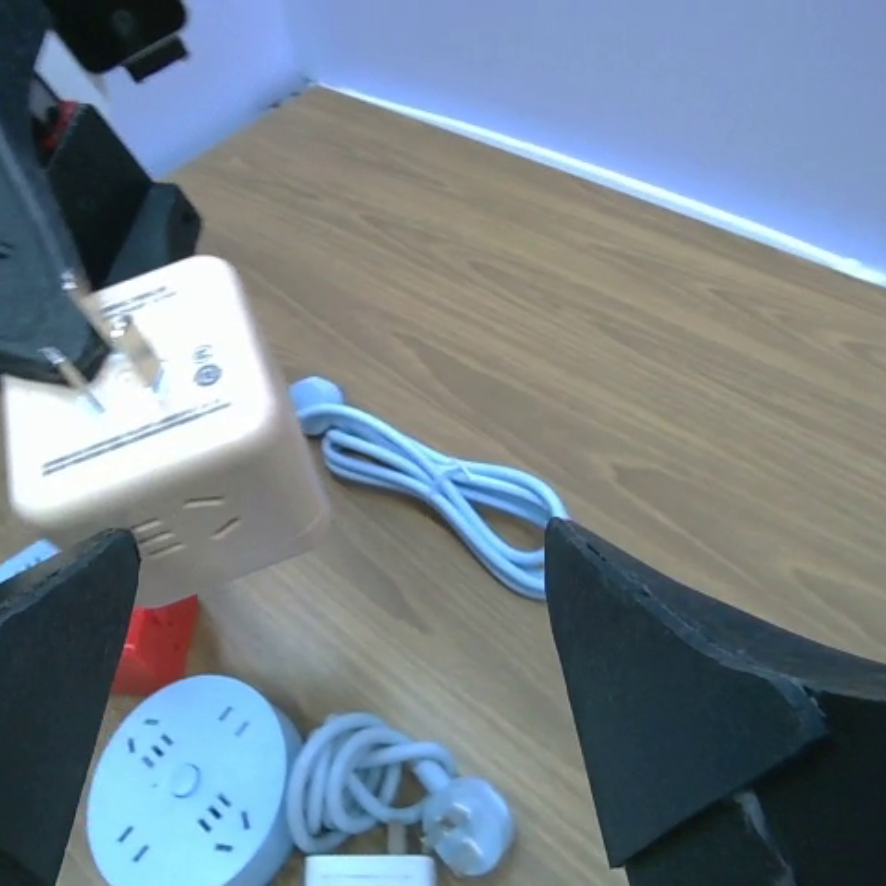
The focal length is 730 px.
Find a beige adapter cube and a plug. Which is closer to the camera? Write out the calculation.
Beige adapter cube: at (198, 462), depth ≈ 13.9 cm
Plug: at (467, 826), depth ≈ 30.7 cm
Depths: 13.9 < 30.7
Closer to the camera: beige adapter cube
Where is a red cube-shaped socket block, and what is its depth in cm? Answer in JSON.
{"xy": [161, 632], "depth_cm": 37.5}
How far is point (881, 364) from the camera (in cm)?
44.9
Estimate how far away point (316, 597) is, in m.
0.414
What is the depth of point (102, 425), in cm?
14.4
